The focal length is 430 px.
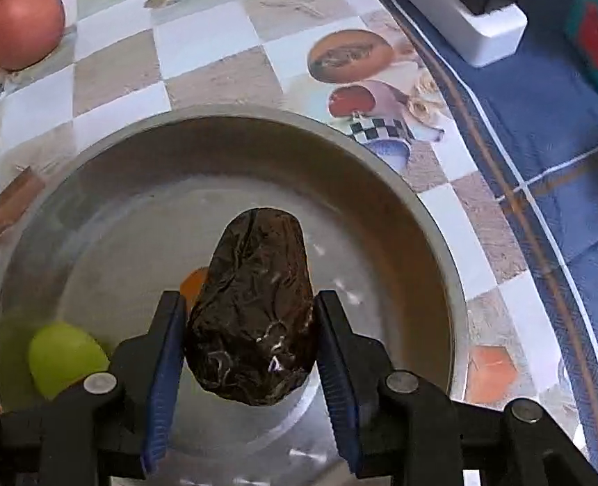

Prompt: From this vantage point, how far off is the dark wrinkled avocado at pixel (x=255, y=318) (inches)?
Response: 4.0

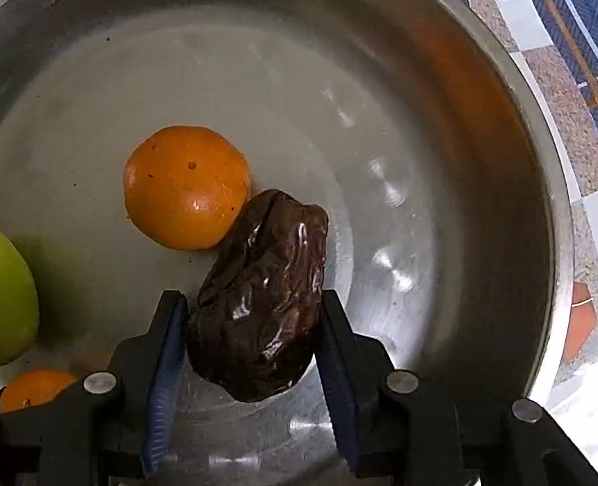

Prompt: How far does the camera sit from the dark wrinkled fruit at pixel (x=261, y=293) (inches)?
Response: 4.0

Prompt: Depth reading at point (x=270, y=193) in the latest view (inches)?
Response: 4.5

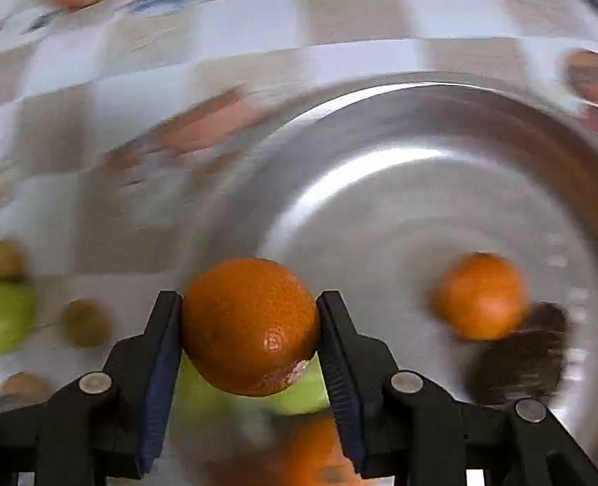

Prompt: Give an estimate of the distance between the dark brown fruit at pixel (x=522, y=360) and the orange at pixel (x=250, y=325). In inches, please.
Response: 4.4

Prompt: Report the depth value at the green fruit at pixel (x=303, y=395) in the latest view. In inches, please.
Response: 5.9

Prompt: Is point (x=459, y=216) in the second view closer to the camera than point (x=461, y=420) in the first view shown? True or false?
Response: False.

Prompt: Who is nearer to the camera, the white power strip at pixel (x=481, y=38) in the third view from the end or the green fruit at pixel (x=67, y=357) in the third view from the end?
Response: green fruit

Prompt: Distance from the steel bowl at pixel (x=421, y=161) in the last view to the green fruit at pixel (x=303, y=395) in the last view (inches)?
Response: 4.8

